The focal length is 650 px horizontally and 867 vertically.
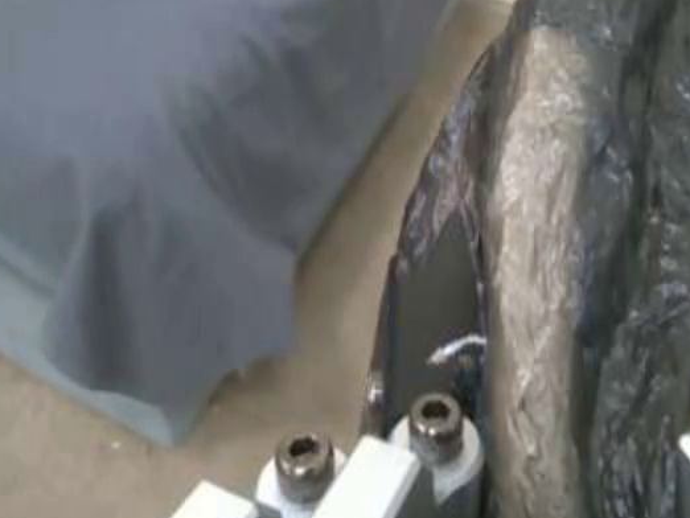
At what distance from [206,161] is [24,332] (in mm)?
285

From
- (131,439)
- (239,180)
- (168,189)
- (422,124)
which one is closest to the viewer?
(168,189)

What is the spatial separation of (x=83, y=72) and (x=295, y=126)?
17.3 centimetres

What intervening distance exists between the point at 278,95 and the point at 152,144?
130 mm

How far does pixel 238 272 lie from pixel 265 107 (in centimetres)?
10.8

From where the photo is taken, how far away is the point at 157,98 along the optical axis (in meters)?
0.464

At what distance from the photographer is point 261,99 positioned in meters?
0.528

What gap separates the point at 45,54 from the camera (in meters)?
0.493

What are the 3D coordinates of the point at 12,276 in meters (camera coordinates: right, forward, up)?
(-0.279, 0.581, -0.012)

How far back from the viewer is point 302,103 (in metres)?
0.581

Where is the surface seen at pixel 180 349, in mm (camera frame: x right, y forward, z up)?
(-122, 509, -52)

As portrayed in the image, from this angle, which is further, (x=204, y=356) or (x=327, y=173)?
(x=327, y=173)

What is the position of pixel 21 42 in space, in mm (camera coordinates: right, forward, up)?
(-235, 504, 119)

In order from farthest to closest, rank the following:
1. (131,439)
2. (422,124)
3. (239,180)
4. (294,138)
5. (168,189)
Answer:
(422,124) > (131,439) > (294,138) > (239,180) > (168,189)

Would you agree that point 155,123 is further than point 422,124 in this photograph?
No

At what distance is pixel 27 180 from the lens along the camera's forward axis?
1.488 feet

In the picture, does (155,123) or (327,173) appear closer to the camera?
(155,123)

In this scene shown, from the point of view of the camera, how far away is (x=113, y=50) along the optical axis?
0.493m

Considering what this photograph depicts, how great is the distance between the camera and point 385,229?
2.640ft

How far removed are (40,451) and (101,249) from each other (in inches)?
11.74

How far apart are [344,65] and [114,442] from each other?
35.8cm

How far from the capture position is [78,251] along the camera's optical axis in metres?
0.443

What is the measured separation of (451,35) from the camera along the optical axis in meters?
1.037
